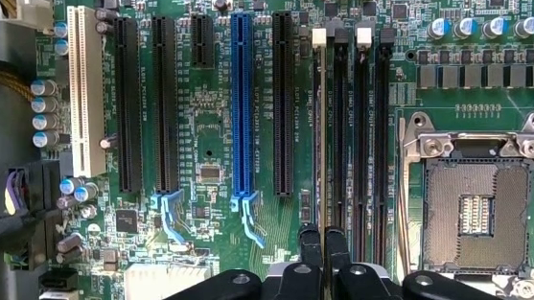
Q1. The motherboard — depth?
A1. about 8 in

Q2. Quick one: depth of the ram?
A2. about 7 in

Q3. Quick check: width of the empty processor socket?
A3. about 2 in

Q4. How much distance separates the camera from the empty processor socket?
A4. about 7 in

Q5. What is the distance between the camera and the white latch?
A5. about 7 in

